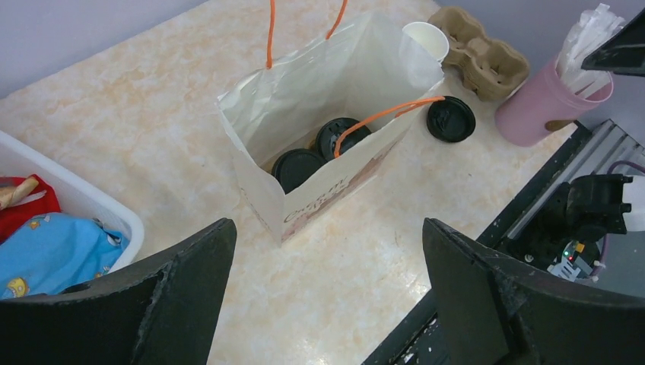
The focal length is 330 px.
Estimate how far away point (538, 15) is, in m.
0.69
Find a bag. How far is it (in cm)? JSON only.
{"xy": [363, 70], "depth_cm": 43.2}
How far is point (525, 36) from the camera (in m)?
0.73
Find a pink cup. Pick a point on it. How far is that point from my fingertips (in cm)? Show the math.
Where the fingertips would meet: pixel (327, 225), depth: about 14.9 cm
Pink cup: pixel (543, 103), depth: about 55.4 cm
Forward = object depth - fingertip depth = 55.4 - 14.9 = 40.5 cm
Right of the fingertips: about 36.7 cm
Down from the fingertips: about -15.5 cm
Distance = sqrt(forward^2 + right^2 + down^2) = sqrt(40.5^2 + 36.7^2 + (-15.5)^2) = 56.8 cm
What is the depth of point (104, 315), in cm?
6.3
